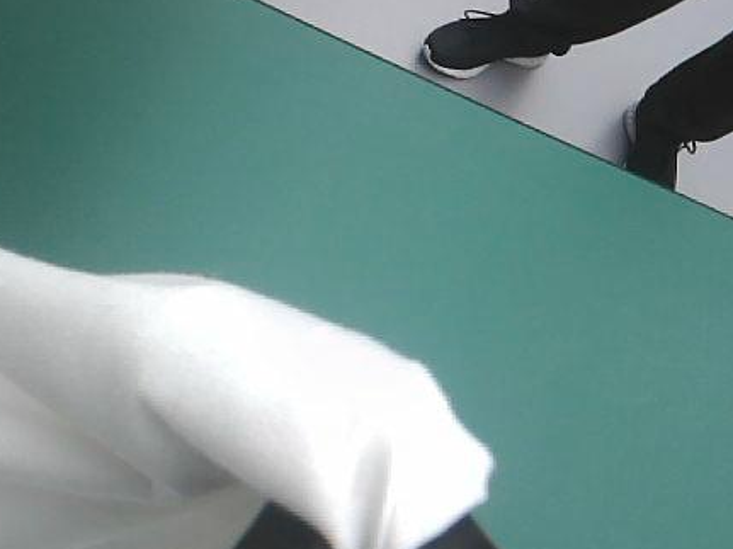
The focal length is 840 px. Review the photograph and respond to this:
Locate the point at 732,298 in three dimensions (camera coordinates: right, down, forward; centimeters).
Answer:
(23.0, 1.5, 53.5)

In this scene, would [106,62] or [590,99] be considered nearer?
[106,62]

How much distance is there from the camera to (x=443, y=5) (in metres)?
1.434

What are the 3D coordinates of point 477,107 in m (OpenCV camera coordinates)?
(0.071, -0.107, 0.542)

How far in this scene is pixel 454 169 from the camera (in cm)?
51.8

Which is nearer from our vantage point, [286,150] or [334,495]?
[334,495]

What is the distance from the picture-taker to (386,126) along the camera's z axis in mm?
516

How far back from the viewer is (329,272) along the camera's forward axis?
465 mm

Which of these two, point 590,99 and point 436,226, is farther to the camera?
point 590,99

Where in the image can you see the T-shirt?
(16,418)

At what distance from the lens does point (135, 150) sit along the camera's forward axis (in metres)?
0.459

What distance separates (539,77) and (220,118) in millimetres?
1012

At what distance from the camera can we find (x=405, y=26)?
1389mm

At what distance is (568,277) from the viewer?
1.671 feet

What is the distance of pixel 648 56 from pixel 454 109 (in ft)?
3.576

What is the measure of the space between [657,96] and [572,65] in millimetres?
189

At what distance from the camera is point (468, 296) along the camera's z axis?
48.4 centimetres

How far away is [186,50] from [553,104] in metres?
0.988
